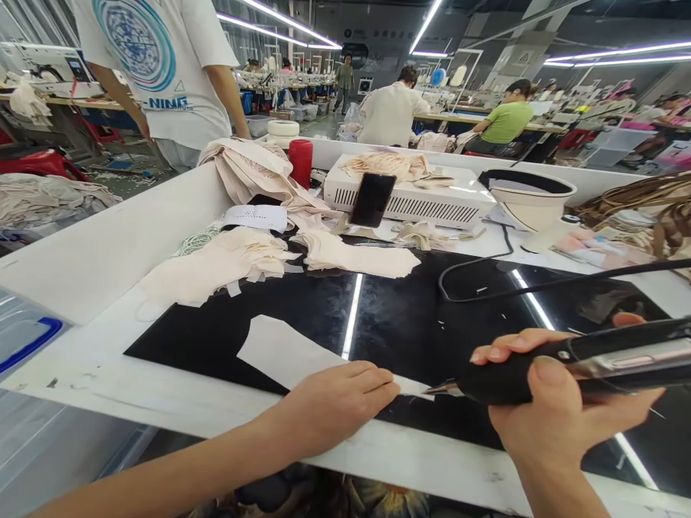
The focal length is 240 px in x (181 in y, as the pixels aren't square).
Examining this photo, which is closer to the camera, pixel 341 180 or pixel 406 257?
pixel 406 257

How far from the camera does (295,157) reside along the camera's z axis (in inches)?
24.28

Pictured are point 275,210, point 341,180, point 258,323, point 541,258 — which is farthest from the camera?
point 541,258

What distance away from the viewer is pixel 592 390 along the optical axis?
18.7cm

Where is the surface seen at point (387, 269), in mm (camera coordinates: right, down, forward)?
(75, 26, 460)

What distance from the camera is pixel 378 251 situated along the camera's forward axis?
0.49 meters

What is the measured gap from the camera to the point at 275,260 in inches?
16.08

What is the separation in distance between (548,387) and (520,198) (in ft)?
2.10

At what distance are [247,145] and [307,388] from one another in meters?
0.60

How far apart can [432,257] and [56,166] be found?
2281 millimetres

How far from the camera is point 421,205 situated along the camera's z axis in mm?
596

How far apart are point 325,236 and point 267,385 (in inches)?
13.22

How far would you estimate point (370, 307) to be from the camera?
1.265ft

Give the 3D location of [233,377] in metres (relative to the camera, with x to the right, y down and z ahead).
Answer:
(-0.132, 0.185, 0.262)

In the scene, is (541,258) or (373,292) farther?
(541,258)

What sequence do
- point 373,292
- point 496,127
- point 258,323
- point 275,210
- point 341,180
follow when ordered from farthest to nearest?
point 496,127, point 341,180, point 275,210, point 373,292, point 258,323

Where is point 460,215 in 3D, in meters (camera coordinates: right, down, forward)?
(0.277, -0.142, 0.626)

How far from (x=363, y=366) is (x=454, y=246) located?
0.45 meters

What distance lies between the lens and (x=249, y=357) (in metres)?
0.28

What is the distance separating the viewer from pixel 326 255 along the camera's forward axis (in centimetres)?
42.7

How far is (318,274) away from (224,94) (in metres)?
0.96

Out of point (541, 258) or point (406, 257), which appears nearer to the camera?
point (406, 257)

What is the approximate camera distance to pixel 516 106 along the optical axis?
86.85 inches
